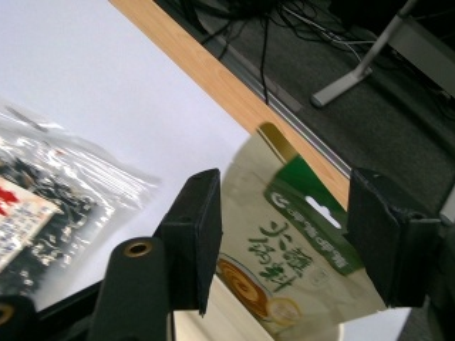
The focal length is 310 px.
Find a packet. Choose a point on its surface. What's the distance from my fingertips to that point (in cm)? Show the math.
Where the fingertips would meet: pixel (282, 188), depth ~ 11.2 cm
Packet: pixel (290, 270), depth ~ 21.1 cm
Ahead = object depth - fingertip depth = 21.1 - 11.2 = 9.9 cm
Right of the fingertips ~ 1.3 cm
Down from the fingertips ~ 6.2 cm
Straight-line distance = sqrt(ahead**2 + right**2 + down**2) = sqrt(9.9**2 + 1.3**2 + 6.2**2) = 11.8 cm
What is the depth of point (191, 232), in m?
0.069
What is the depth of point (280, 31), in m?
1.677
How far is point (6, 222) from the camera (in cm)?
24.6
